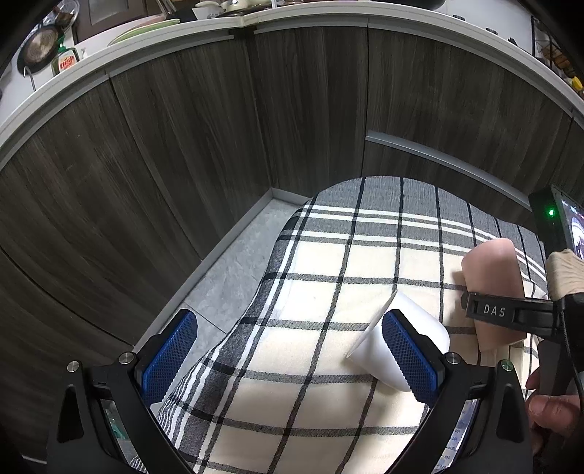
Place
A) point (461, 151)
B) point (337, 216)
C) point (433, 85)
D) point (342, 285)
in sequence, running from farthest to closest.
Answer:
1. point (461, 151)
2. point (433, 85)
3. point (337, 216)
4. point (342, 285)

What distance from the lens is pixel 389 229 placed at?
26.3 cm

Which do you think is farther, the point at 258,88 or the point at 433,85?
the point at 258,88

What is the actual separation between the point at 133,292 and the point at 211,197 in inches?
14.91

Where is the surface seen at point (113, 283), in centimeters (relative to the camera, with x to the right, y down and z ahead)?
(-45.3, 9.3, 44.4)

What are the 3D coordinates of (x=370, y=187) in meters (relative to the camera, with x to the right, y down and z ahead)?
(0.123, -0.089, 0.315)

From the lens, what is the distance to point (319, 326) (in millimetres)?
199

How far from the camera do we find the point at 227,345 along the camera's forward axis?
194 millimetres

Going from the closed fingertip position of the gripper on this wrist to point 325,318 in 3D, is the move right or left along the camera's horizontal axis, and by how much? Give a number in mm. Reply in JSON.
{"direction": "right", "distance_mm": 35}

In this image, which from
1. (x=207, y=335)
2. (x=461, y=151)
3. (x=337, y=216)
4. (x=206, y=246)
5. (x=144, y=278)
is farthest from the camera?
(x=206, y=246)

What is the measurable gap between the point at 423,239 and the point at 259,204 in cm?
76.5

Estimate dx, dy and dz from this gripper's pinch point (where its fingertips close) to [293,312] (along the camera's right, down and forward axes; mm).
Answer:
(5, 28, 80)

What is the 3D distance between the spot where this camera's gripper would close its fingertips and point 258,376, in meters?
0.09

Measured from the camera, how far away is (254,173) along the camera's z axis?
818 millimetres

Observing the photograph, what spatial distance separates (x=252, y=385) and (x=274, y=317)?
0.230 feet

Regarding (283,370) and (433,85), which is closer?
(283,370)

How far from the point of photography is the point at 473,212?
10.52 inches

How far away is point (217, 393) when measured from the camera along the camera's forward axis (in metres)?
0.16

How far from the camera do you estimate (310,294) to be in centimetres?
22.0

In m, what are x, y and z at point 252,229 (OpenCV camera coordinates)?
(-0.155, -0.075, 0.935)

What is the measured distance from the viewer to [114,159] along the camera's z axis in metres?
0.35

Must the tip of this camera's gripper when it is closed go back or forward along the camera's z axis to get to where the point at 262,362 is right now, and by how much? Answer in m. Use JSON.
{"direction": "forward", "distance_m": 0.052}

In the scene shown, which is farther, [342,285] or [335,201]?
[335,201]

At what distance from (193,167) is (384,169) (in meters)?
0.56

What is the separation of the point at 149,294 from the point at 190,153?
0.43 meters

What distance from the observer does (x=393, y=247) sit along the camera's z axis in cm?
24.5

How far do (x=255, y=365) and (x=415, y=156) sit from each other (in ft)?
2.04
